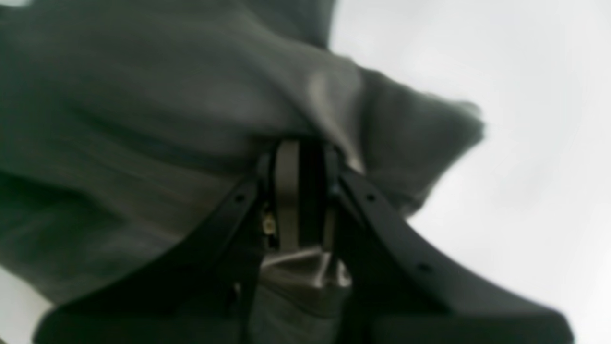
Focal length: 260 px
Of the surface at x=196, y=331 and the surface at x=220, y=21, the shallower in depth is the surface at x=196, y=331.
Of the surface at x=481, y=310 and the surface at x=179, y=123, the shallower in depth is the surface at x=481, y=310.
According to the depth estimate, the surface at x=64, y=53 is 11.4cm from the camera.
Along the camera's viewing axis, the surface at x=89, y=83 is 11.7cm out.
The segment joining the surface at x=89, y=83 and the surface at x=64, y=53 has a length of 1.6cm.
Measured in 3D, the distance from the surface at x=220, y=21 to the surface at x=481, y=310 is 13.2cm.
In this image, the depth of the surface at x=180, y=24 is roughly 11.4cm.
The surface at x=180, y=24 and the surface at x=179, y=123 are 4.3cm apart.
